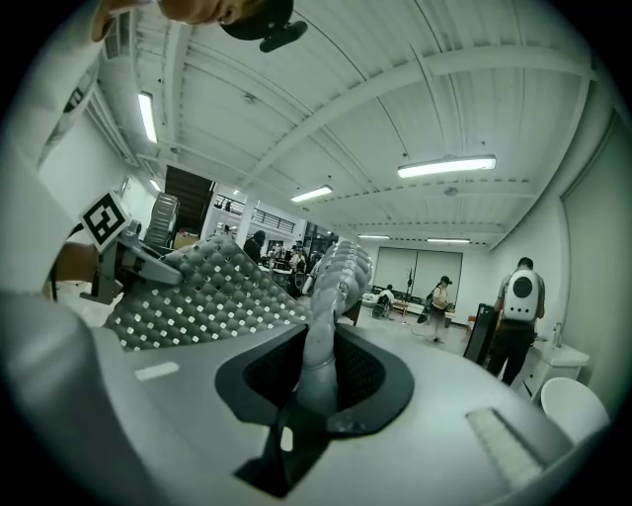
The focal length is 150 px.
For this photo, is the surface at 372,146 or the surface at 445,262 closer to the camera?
The surface at 372,146.
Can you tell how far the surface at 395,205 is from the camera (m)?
Around 2.77 m.
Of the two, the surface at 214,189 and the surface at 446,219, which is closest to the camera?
The surface at 446,219.
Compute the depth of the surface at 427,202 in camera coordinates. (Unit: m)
Around 2.36 m.
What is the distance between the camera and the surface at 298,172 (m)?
Around 2.57 m.
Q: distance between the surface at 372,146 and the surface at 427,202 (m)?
Around 1.57 m.
